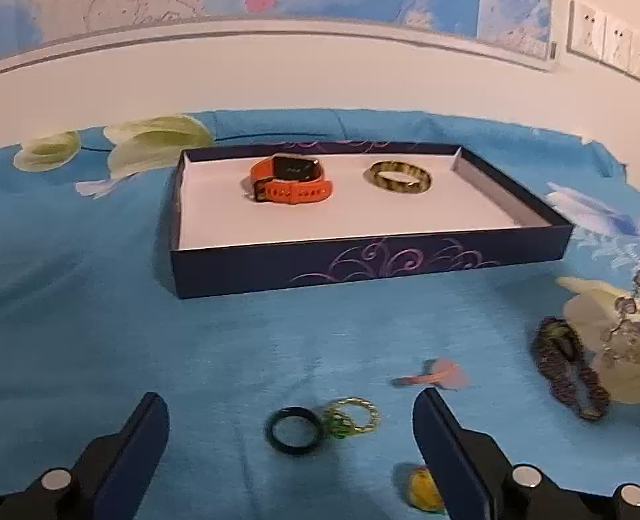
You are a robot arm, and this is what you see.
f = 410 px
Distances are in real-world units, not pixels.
(1) Pixel 233,397 is how far from pixel 326,441? No need to be exact. Tell me briefly.
Solution: 2 inches
(2) Pixel 130,236 is how far from pixel 458,235? No need to be exact. Tell me briefly.
Solution: 9 inches
(3) Pixel 396,419 is how far from pixel 503,511? No need to be exact. Tell me briefly.
Solution: 4 inches
(4) distance from camera to pixel 396,419? No need to be exact. Tell me briefly.
Solution: Estimated at 7 inches.
